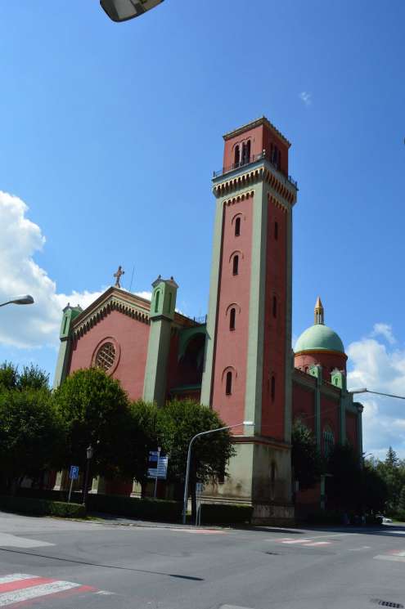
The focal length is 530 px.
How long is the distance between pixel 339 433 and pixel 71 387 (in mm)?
33323

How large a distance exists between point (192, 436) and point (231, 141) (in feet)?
97.1

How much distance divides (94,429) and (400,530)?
3146 centimetres

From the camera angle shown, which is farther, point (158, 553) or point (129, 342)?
point (129, 342)

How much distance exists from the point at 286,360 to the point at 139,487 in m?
15.4

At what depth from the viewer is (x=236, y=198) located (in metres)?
47.1

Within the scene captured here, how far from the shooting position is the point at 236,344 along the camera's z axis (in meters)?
41.4

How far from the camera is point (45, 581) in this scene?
8805 millimetres

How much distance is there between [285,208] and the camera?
1907 inches

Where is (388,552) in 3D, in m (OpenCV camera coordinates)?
(7.81, 10.43, 22.31)

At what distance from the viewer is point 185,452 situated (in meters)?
33.8

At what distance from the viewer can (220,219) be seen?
47438 millimetres

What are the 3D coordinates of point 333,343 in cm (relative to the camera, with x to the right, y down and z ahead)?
(1774, 532, 7188)

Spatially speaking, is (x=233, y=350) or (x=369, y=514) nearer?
(x=233, y=350)

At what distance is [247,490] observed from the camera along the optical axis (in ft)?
119

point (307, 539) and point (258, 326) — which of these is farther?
point (258, 326)

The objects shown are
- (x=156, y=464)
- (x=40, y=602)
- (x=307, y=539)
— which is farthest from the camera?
(x=156, y=464)

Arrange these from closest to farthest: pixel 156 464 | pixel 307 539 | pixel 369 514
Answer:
1. pixel 307 539
2. pixel 156 464
3. pixel 369 514

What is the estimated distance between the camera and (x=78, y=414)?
117ft

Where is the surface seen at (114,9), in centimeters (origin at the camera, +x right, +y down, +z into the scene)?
(-56, -190, 341)

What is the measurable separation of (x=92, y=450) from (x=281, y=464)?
49.3 feet

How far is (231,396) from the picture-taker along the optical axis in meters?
39.8

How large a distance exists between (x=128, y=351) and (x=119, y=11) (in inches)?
1731
